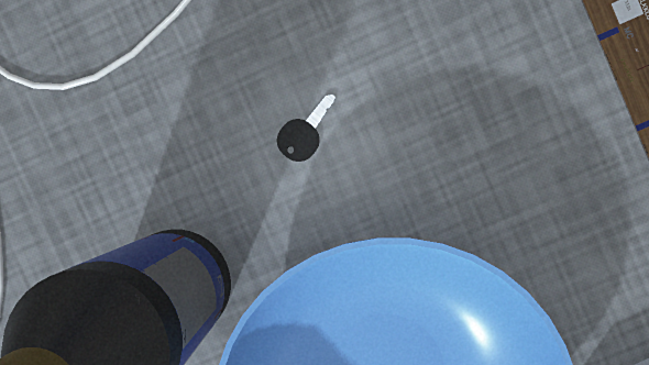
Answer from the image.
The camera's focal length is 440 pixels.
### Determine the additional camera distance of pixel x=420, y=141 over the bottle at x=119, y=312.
95 mm

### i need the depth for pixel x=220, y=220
255 mm

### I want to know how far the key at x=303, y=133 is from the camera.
248 mm

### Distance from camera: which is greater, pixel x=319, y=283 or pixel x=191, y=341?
pixel x=319, y=283

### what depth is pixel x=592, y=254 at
250 mm

